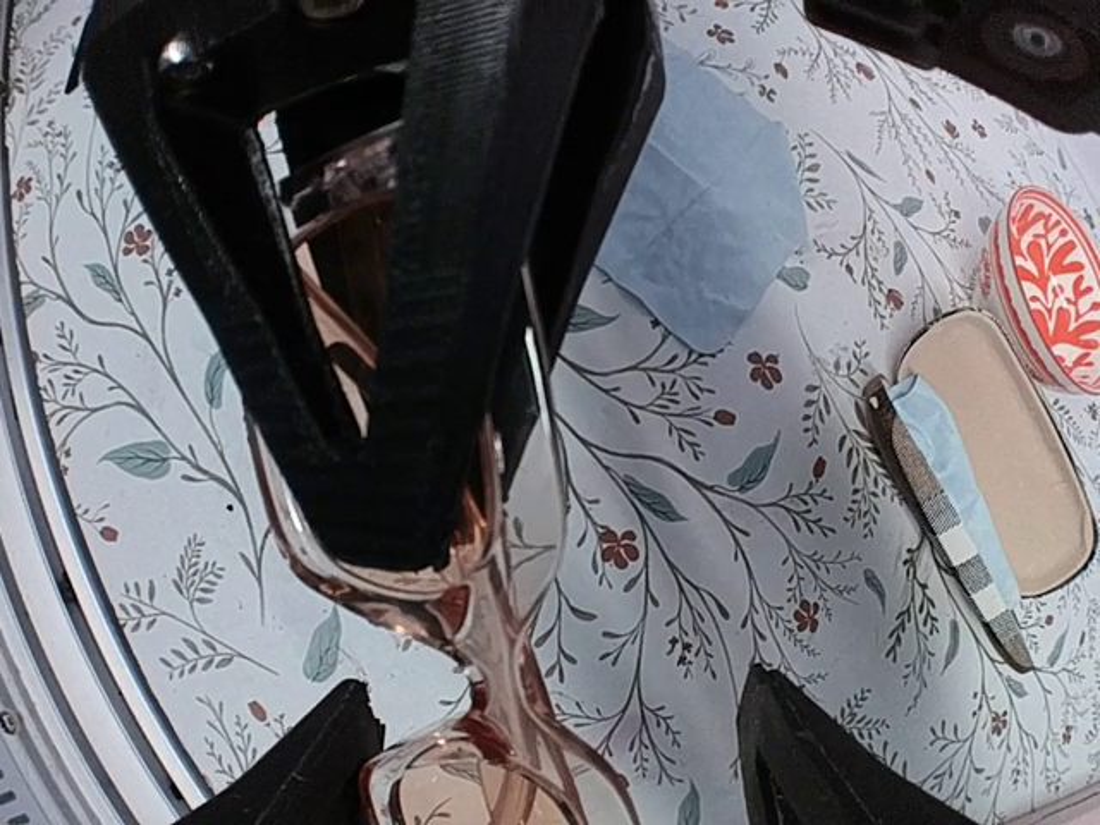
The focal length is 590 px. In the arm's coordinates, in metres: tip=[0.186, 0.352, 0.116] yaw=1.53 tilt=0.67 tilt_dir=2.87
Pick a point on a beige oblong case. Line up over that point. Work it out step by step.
Beige oblong case: pixel (965, 356)
Where the gripper would land: (560, 708)
Error right in the picture ≈ 0.203 m
Error up in the picture ≈ 0.098 m
Picture right, in the arm's axes = (cos(yaw), sin(yaw)) = (cos(1.53), sin(1.53)) = (0.041, 0.999)
Picture up, in the arm's axes = (-sin(yaw), cos(yaw)) = (-0.999, 0.041)
Move = error right · picture right + error up · picture up = 0.203 · (0.041, 0.999) + 0.098 · (-0.999, 0.041) = (-0.090, 0.207) m
Goal = tip + move = (0.186, 0.352) + (-0.090, 0.207) = (0.096, 0.559) m
Length of the move = √((-0.090)² + 0.207²) = 0.226 m
Already lined up (within 0.02 m)? 0.226 ≥ 0.02, so no
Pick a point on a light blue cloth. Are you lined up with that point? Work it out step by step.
Light blue cloth: pixel (708, 224)
Where the gripper would land: (560, 708)
Error right in the picture ≈ 0.090 m
Error up in the picture ≈ 0.161 m
Picture right, in the arm's axes = (cos(yaw), sin(yaw)) = (cos(1.53), sin(1.53)) = (0.041, 0.999)
Picture up, in the arm's axes = (-sin(yaw), cos(yaw)) = (-0.999, 0.041)
Move = error right · picture right + error up · picture up = 0.090 · (0.041, 0.999) + 0.161 · (-0.999, 0.041) = (-0.157, 0.097) m
Goal = tip + move = (0.186, 0.352) + (-0.157, 0.097) = (0.029, 0.449) m
Length of the move = √((-0.157)² + 0.097²) = 0.185 m
Lined up (within 0.02 m)? 0.185 ≥ 0.02, so no
